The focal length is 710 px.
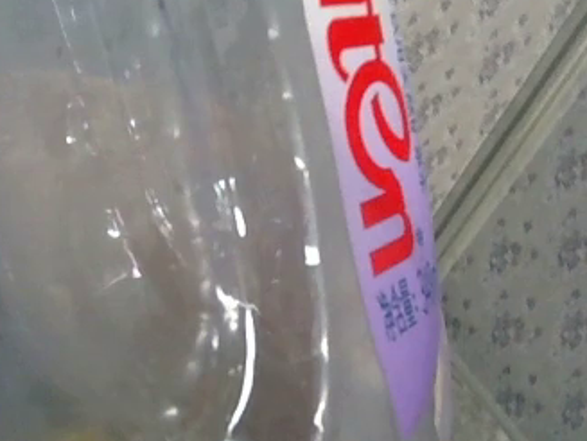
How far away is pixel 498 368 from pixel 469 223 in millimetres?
176

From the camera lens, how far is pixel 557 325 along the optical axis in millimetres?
786

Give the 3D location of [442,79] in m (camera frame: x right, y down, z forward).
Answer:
(0.142, -0.135, 0.683)

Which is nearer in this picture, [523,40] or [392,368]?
[392,368]

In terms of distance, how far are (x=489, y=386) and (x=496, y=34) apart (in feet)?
1.377

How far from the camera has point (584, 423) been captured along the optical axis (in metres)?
0.769

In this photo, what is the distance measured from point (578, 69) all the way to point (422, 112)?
0.574ft

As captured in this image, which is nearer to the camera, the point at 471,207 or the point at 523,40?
the point at 523,40

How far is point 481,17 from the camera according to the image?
0.648 metres

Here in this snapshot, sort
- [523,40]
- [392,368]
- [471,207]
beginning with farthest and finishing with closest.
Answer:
[471,207] > [523,40] > [392,368]

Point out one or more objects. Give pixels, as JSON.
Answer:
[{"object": "clear bottle", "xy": [194, 237]}, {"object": "label", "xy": [363, 146]}]

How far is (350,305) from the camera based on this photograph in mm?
67

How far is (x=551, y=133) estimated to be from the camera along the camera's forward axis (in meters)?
0.777

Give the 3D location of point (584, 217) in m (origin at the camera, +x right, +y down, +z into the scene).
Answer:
(0.304, -0.003, 0.754)

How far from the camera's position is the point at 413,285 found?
0.071 m

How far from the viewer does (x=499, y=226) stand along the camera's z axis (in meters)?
0.835

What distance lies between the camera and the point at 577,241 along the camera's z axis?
0.763 m
